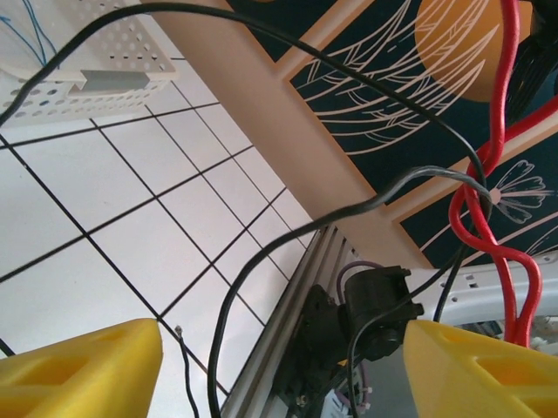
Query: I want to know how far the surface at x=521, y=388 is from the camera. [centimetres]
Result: 6.1
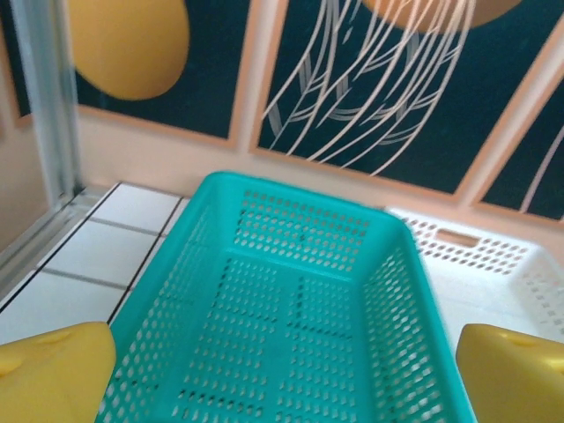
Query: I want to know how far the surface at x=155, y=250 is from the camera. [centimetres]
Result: 44.9
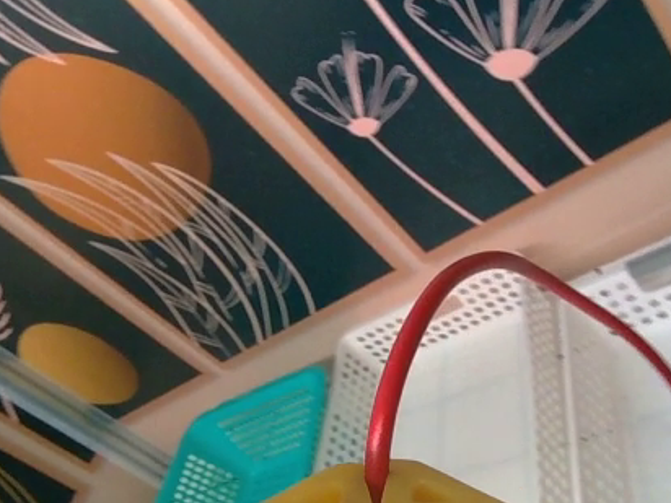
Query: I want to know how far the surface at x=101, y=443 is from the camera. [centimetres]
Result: 101.8
